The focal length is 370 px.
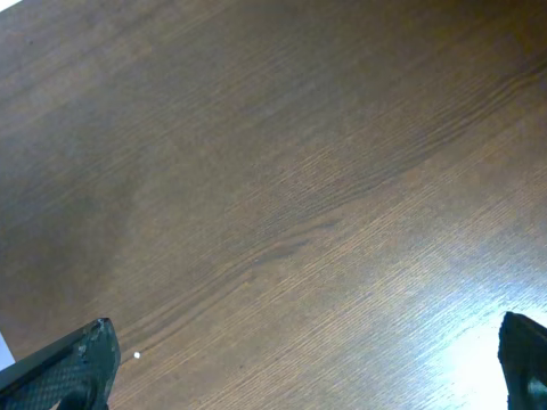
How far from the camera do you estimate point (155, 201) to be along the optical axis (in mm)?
381

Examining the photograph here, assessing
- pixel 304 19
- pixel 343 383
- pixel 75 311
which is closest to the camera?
pixel 343 383

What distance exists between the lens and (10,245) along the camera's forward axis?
379 millimetres

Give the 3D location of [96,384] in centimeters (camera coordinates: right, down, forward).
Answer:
(-4.0, 4.1, 8.6)

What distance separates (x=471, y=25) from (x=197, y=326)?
0.44m

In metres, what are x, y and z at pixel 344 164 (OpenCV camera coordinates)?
(0.074, -0.041, 0.377)

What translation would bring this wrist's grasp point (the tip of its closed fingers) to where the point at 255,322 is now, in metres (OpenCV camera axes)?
(-0.021, 0.076, 0.252)

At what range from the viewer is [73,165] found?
39.5 centimetres

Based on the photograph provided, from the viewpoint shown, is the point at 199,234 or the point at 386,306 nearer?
the point at 386,306

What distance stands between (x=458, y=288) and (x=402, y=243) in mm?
67

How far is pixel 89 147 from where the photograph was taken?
398 mm

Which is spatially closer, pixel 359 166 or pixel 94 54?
pixel 359 166

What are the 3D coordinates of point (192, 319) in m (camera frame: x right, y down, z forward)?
(-0.076, 0.107, 0.352)

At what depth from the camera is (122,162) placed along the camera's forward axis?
0.39 meters

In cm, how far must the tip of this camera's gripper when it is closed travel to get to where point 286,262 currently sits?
26.4

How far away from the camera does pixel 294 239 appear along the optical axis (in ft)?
1.19

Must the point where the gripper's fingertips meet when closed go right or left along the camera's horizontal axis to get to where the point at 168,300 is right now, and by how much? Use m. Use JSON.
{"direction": "left", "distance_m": 0.105}

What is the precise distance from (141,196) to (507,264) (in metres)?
0.37

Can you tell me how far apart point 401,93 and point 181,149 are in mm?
242

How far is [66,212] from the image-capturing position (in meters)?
0.38

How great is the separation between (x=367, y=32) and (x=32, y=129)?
0.38 m

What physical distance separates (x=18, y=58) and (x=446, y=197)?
491 mm

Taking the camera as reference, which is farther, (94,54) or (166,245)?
(94,54)

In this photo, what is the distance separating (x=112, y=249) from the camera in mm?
372

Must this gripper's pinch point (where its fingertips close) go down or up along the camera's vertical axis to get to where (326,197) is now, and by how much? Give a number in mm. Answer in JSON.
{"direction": "up", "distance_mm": 42}

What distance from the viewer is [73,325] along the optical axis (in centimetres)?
35.8

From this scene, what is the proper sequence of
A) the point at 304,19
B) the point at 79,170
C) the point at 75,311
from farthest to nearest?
1. the point at 304,19
2. the point at 79,170
3. the point at 75,311
